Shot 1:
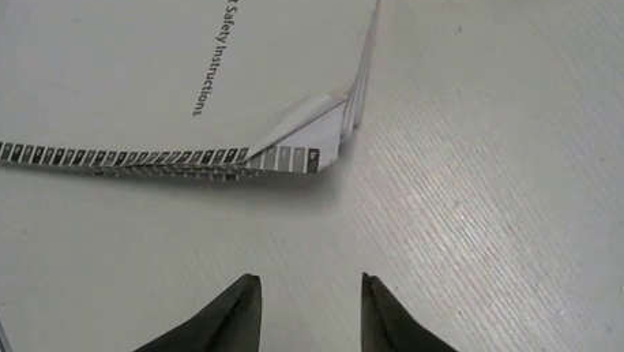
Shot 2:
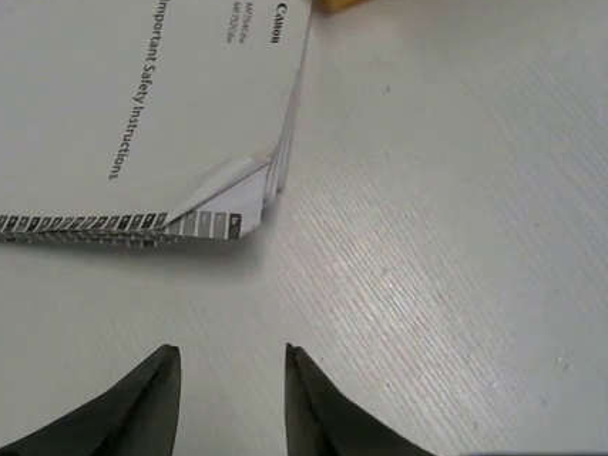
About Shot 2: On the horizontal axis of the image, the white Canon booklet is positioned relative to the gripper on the left.
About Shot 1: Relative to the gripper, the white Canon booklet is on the left.
